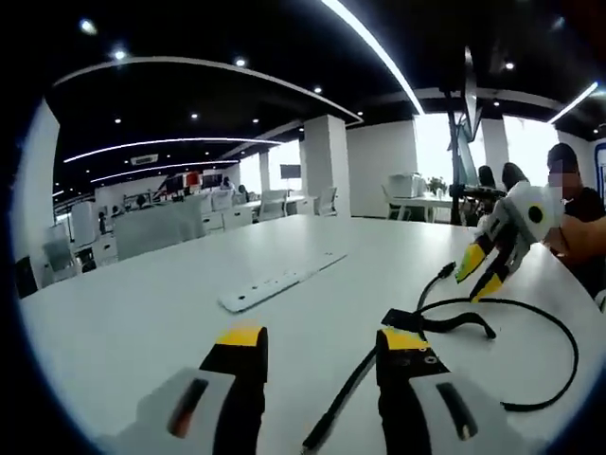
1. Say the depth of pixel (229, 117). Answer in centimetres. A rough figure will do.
Approximately 366 centimetres.
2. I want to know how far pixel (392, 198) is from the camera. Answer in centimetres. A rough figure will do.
The camera is 217 centimetres from pixel (392, 198).
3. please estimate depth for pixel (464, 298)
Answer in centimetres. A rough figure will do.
It's roughly 20 centimetres from the lens.
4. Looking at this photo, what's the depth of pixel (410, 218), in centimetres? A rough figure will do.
It's roughly 239 centimetres from the lens.
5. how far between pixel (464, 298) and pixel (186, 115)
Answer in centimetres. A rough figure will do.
I get 472 centimetres.
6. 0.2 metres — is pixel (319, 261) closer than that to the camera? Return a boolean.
False
